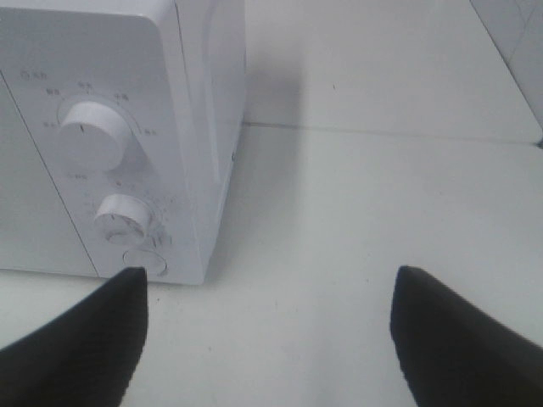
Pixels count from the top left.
<question>If this image were a map with north pointing down, which of the round button at (146,259) or the round white dial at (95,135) would lie further north?</question>
<answer>The round button.</answer>
<question>Which would a tape measure from the camera show a bigger reading for, the round white dial or the round button at (146,259)?</question>
<answer>The round button.</answer>
<question>If the round button at (146,259) were knocked straight sideways toward the closer of the photo's left and right edges, which edge would it head for, right or left?</question>
<answer>Left.</answer>
<question>Rebuilding this photo as paper cutout layers, should the round white dial be placed behind the round button at (146,259)?</question>
<answer>No.</answer>
